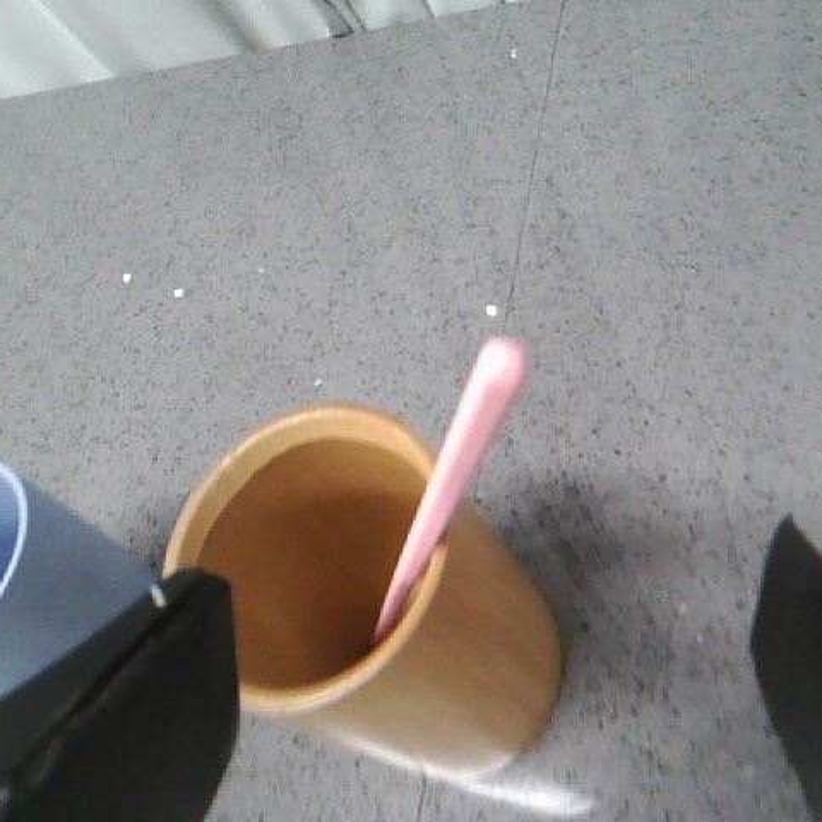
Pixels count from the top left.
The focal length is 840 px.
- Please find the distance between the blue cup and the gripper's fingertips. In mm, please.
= 229
